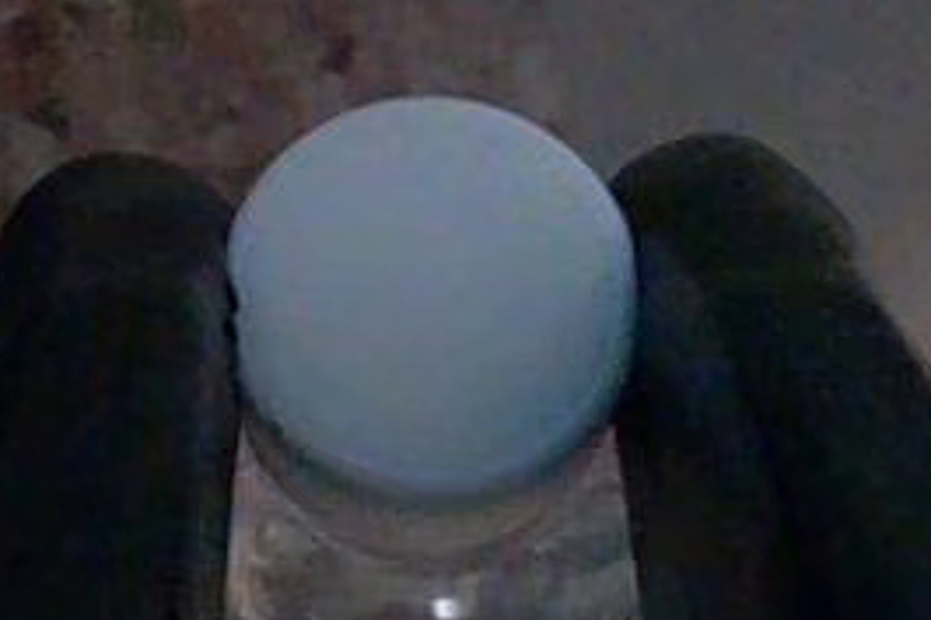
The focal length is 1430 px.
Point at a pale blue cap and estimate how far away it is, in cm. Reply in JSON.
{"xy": [428, 292], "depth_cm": 8.7}
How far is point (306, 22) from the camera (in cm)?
66.1
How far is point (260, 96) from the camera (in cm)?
66.2
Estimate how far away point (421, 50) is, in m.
0.653
